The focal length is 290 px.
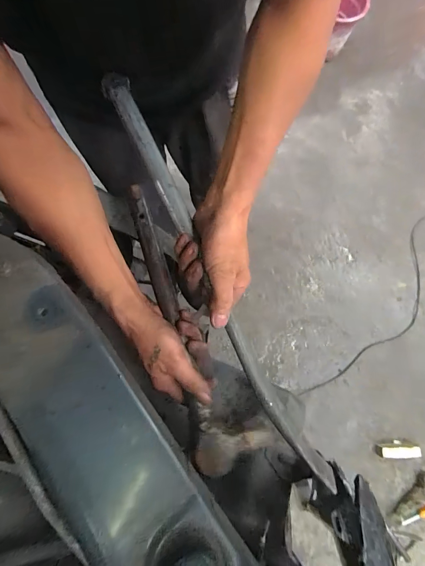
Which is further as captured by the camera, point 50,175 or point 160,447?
point 50,175

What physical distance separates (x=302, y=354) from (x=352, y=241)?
55.9 centimetres

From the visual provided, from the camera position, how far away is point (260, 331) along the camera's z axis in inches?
47.31

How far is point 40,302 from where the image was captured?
20.4 centimetres

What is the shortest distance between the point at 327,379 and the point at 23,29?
4.176 ft

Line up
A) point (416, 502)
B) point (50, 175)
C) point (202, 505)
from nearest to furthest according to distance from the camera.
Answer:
point (202, 505) < point (50, 175) < point (416, 502)

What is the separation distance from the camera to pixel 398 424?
114.6 centimetres

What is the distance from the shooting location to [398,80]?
1522 millimetres

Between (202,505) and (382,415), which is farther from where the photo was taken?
(382,415)

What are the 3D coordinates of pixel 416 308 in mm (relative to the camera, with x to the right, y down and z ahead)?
(873, 109, 1250)

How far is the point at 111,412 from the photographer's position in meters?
0.18

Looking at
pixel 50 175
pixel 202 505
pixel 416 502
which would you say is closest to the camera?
pixel 202 505

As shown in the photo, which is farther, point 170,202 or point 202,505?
point 170,202

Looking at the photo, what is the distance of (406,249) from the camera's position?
51.98 inches

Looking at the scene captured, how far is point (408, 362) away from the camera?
1214 millimetres

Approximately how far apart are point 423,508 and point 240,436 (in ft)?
4.07

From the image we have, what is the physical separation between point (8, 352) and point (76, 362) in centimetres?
4.5

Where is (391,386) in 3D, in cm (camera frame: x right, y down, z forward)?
(72.6, 41.8, 118.5)

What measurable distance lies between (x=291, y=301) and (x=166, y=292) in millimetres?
957

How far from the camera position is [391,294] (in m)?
1.27

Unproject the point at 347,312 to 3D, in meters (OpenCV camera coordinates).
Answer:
(0.577, 0.127, 1.248)

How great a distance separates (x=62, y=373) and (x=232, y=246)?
0.20m

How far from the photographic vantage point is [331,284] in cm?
127.2
